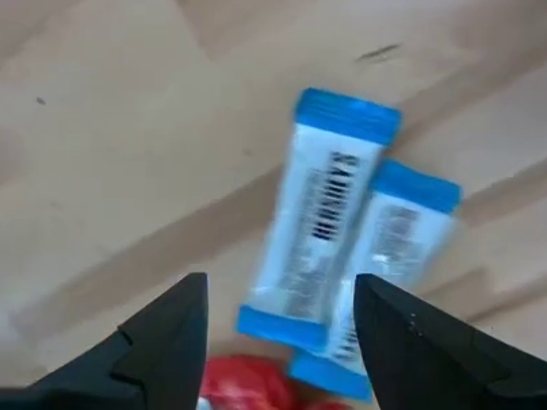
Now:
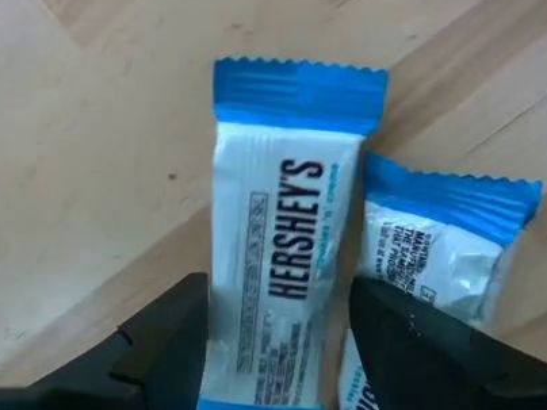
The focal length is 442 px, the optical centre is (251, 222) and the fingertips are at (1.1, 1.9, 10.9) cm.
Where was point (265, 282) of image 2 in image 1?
[310, 227]
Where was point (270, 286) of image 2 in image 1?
[313, 229]
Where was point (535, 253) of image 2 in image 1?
[463, 233]
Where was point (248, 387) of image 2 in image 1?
[281, 300]
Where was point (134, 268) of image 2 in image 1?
[216, 206]
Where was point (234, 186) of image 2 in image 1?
[304, 164]
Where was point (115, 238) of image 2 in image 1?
[205, 188]
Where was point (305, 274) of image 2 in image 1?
[336, 224]
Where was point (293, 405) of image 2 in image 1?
[310, 316]
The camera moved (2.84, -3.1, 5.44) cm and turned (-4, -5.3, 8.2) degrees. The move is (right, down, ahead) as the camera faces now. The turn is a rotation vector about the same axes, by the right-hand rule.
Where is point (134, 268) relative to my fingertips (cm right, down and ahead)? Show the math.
Same point in image 1: (216, 206)
Lens distortion: small
Corrected for the turn = (216, 206) rotated by (4, 5.3, -8.2) degrees = (253, 177)
Disparity in x = 253 - 134 = 119 px
Pixels from centre = 253 - 251 = 2 px
Depth = (focal length × move right - pixels from centre × move ahead) / disparity = (442 × 2.84 - 2 × 5.44) / 119 = (1255.28 - 10.88) / 119 = 1244.4 / 119 = 10.5 cm
Right of the camera = (x - centre x) × depth / focal length = (134 - 251) × 10.5 / 442 = -2.8 cm
Down from the camera = (y - centre y) × depth / focal length = (268 - 222) × 10.5 / 442 = 1.1 cm
Offset = (right, down, depth) - fingertips = (-2.8, 1.1, 10.5) - (1.1, 1.9, 10.9) = (-3.9, -0.8, -0.4) cm
If I closed now, would that point be between the fingertips? maybe
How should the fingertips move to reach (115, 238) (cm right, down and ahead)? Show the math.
Same point in image 1: (205, 188)
Lens distortion: small
Corrected for the turn = (205, 188) rotated by (4, 5.3, -8.2) degrees = (239, 161)
Disparity in x = 239 - 115 = 124 px
Pixels from centre = 239 - 251 = -12 px
Depth = (focal length × move right - pixels from centre × move ahead) / disparity = (442 × 2.84 - (-12) × 5.44) / 124 = (1255.28 - (-65.28)) / 124 = 1320.56 / 124 = 10.6 cm
Right of the camera = (x - centre x) × depth / focal length = (115 - 251) × 10.6 / 442 = -3.3 cm
Down from the camera = (y - centre y) × depth / focal length = (238 - 222) × 10.6 / 442 = 0.4 cm
Offset = (right, down, depth) - fingertips = (-3.3, 0.4, 10.6) - (1.1, 1.9, 10.9) = (-4.4, -1.5, -0.3) cm
If I closed now, would that point be between the fingertips? maybe
